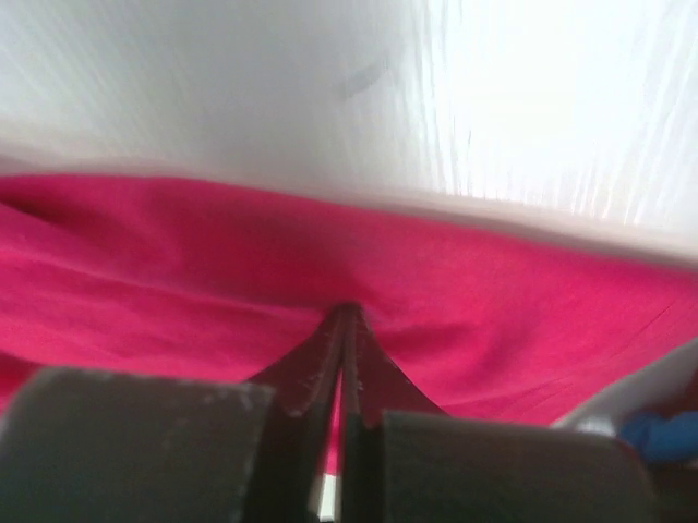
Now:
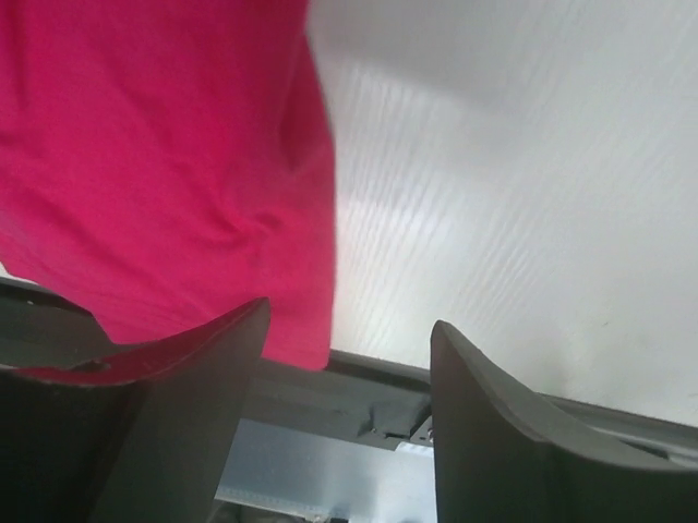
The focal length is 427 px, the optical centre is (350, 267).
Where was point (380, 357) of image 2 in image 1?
out of view
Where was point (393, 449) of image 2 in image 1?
out of view
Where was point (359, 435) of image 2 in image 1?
out of view
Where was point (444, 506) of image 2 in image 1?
on the gripper
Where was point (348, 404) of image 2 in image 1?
out of view
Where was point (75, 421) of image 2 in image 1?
on the gripper
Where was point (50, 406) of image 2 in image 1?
on the gripper
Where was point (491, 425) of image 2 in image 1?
on the gripper
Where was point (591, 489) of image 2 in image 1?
on the gripper
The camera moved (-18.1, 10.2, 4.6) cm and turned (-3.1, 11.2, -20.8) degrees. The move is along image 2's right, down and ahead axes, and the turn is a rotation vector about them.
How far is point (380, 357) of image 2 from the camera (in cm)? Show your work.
In image 1: out of view, so can't triangulate
Estimated depth: about 28.7 cm
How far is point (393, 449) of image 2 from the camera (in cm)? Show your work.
In image 1: out of view, so can't triangulate
Estimated depth: about 41.1 cm
